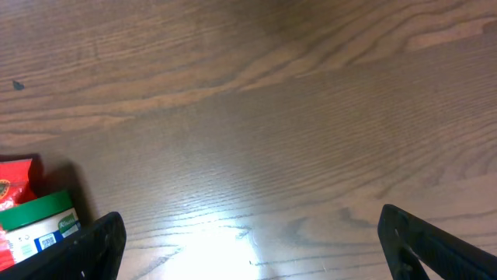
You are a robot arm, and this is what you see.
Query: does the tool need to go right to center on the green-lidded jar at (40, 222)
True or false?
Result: false
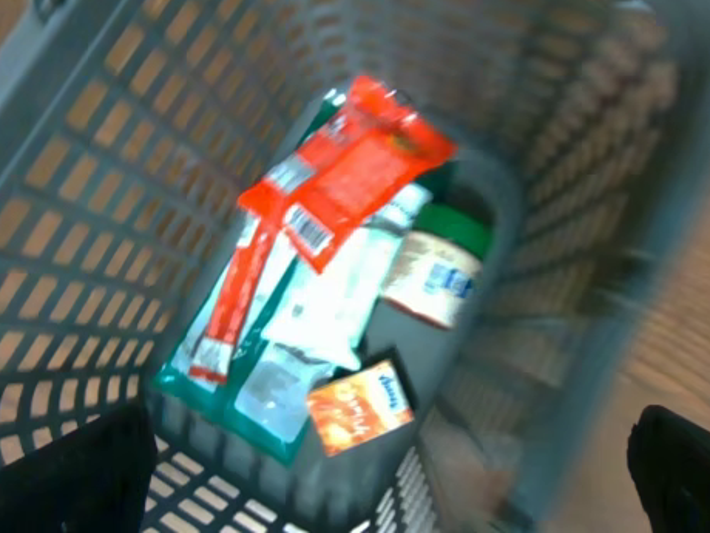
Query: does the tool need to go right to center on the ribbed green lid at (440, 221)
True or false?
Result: true
